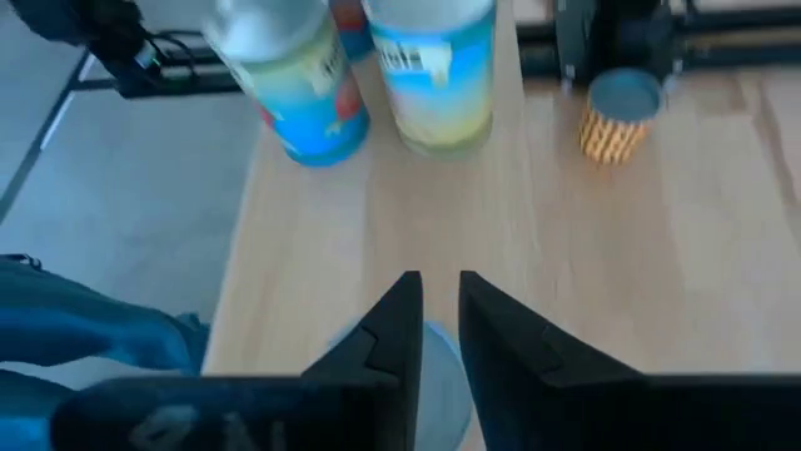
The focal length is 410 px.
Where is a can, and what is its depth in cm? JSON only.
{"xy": [432, 33], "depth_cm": 18.9}
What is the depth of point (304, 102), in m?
0.236
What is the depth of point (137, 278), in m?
1.314
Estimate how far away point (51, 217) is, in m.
1.459
